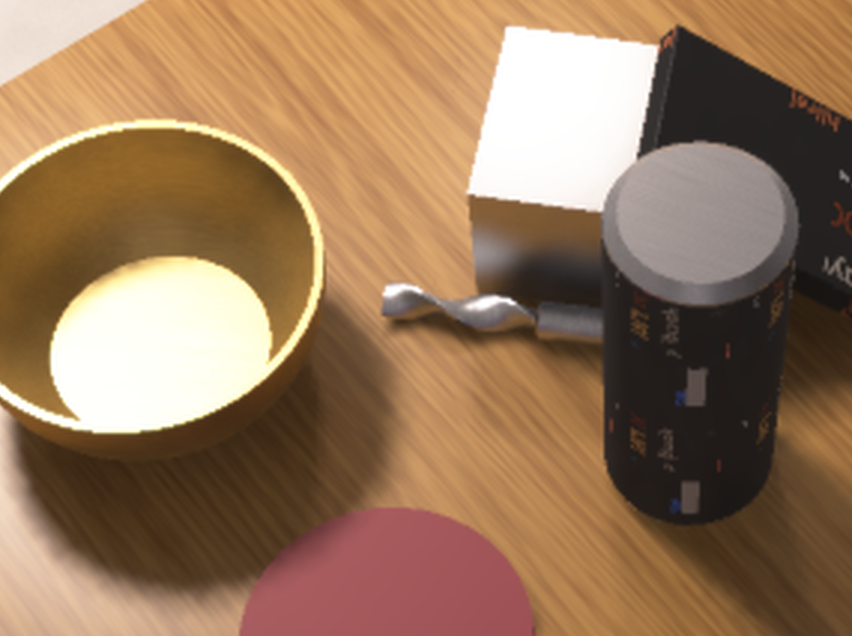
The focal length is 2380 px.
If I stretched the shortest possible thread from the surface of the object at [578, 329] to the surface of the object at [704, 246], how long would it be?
About 0.010 metres
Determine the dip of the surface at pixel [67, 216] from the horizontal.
About 64°
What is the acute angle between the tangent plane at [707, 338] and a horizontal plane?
About 90°
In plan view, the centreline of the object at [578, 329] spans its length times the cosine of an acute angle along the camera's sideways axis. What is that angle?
About 11°
